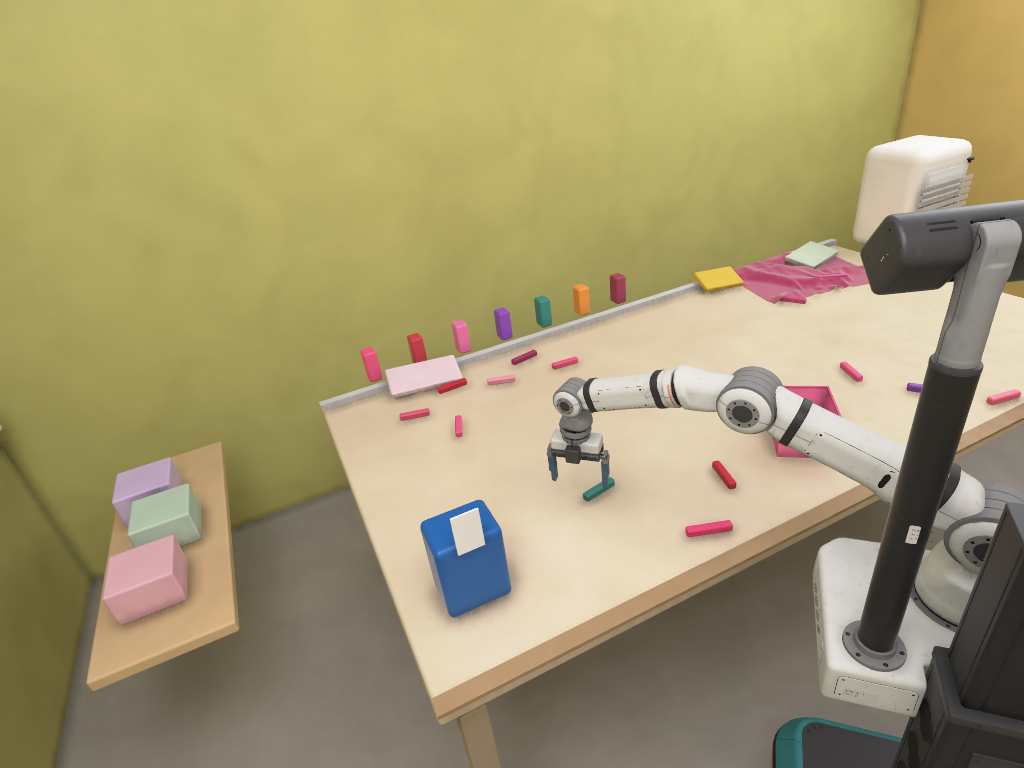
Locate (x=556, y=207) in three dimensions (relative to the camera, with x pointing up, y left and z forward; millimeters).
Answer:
(824, -208, 2843)

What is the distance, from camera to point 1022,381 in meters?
1.796

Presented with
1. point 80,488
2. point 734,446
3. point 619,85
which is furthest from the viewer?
point 619,85

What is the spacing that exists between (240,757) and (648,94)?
3.035m

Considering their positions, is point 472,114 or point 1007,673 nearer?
point 1007,673

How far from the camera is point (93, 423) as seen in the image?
238.4cm

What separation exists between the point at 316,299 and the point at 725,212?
7.150 ft

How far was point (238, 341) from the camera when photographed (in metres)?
2.487

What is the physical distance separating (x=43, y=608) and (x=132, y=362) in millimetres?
932

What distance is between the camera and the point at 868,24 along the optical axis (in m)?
3.161

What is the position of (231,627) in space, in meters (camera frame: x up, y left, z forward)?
(-0.632, 0.728, 1.581)

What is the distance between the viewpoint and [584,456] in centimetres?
135.5

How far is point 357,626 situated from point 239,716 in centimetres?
45.9

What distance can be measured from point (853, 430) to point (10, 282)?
2.553 metres

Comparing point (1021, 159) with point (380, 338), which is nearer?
point (380, 338)

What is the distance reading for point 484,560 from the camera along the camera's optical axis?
1263 millimetres

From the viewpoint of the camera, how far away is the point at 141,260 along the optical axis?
7.282 feet

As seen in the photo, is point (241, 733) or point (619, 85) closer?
point (241, 733)

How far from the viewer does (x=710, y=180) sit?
315.4 cm

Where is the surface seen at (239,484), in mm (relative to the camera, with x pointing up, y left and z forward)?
(-454, 1232, 2754)

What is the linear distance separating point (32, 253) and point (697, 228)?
114.17 inches

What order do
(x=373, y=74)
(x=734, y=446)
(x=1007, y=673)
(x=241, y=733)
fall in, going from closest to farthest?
(x=1007, y=673)
(x=734, y=446)
(x=241, y=733)
(x=373, y=74)

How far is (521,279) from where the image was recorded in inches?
115.20
